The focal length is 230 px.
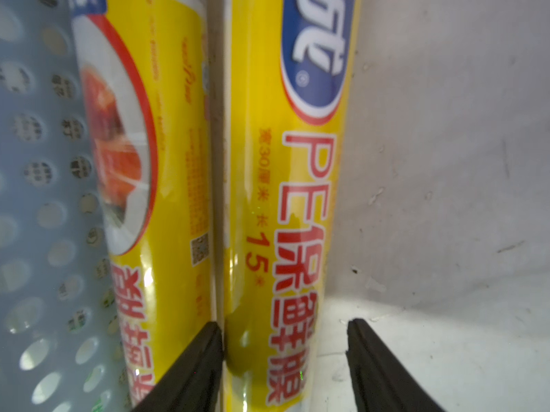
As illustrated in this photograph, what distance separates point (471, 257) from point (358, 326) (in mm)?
59

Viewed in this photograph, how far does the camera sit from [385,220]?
0.323ft

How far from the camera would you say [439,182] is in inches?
3.51

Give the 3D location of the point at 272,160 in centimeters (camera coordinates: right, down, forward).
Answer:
(-0.1, -1.2, 6.4)

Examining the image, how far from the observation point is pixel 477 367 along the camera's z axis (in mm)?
105

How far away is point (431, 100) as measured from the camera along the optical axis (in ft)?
0.272

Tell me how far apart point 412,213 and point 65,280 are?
0.148 m

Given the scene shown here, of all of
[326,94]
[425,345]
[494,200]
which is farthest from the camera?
[425,345]

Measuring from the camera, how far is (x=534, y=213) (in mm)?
84

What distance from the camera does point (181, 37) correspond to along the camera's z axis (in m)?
0.068

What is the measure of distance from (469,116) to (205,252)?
111 millimetres

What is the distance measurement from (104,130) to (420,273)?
0.427ft

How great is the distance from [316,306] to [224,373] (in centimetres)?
4.4

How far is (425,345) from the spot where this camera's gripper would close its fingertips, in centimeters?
7.0

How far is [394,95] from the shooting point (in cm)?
8.5

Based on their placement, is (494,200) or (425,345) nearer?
(494,200)

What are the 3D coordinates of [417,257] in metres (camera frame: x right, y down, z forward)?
(0.062, 0.021, 0.099)

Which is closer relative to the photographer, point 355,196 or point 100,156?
point 100,156

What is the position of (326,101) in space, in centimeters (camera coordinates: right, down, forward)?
(1.4, -2.7, 6.2)

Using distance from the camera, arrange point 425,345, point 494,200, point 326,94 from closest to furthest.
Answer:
point 326,94 → point 494,200 → point 425,345

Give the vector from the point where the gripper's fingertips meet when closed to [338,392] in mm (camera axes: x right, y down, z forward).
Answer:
(31, 47, 32)

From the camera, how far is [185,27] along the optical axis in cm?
6.9

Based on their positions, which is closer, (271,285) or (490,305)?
(271,285)

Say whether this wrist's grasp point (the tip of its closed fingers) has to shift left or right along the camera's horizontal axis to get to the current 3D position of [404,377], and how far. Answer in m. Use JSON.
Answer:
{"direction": "right", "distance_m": 0.028}

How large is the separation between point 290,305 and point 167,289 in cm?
4.6

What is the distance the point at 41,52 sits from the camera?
0.081 meters

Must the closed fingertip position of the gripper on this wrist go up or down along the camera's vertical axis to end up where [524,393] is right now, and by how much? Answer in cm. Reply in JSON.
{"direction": "down", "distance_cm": 3.1}
